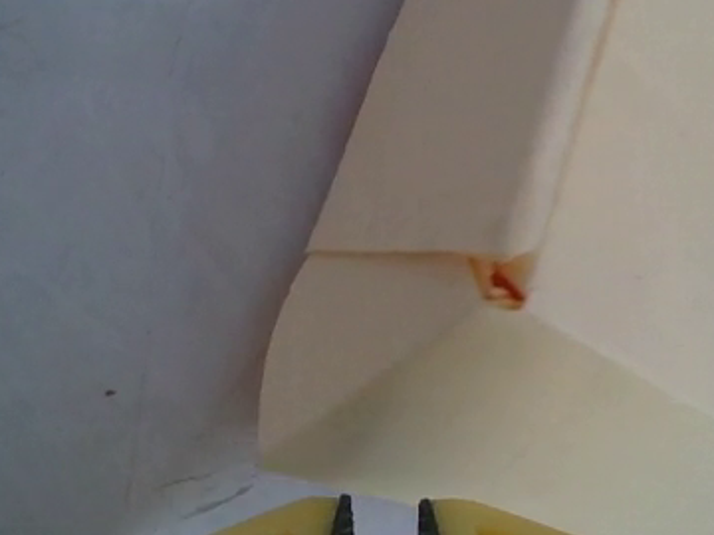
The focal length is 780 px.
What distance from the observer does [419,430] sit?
9.5 cm

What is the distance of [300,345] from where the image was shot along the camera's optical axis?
0.10m

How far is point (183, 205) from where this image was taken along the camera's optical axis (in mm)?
103

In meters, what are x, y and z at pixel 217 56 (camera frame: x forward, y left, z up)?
(0.106, 0.019, 0.029)

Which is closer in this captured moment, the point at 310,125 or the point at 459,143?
the point at 459,143

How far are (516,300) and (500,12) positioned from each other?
0.04 metres

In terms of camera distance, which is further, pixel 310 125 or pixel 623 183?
pixel 310 125

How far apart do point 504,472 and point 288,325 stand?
3.5cm

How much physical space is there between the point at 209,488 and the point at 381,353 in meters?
0.04

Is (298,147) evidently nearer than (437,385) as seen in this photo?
No

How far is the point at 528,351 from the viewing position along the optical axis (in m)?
0.09

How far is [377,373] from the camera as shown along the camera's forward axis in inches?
3.46

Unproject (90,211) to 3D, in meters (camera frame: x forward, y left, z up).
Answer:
(0.097, 0.033, 0.007)

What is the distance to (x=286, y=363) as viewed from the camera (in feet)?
0.33

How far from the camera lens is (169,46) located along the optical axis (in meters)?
0.10

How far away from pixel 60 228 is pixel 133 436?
0.03 metres

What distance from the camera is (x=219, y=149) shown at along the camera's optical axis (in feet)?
0.35

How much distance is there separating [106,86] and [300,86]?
2.8cm

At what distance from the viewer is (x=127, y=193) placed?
10.0cm

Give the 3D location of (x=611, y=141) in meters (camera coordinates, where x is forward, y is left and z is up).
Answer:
(0.087, -0.029, 0.014)
